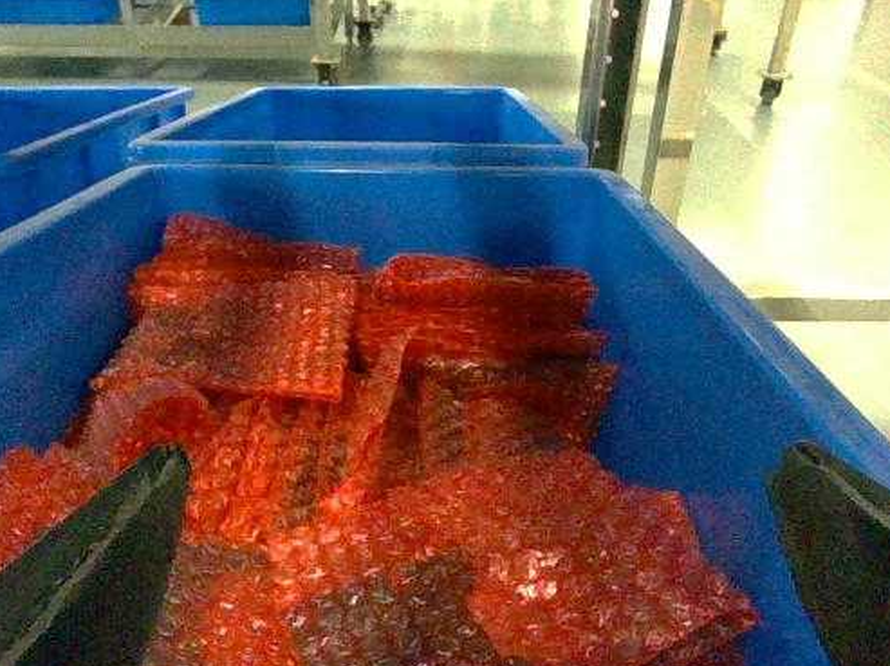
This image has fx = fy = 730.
Would the red bubble wrap located at (262, 338) remain out ahead of the end effector after it moves 20 inches forward?

no

Please say whether the red bubble wrap located at (262, 338) lies to the right of the robot's hand.

no

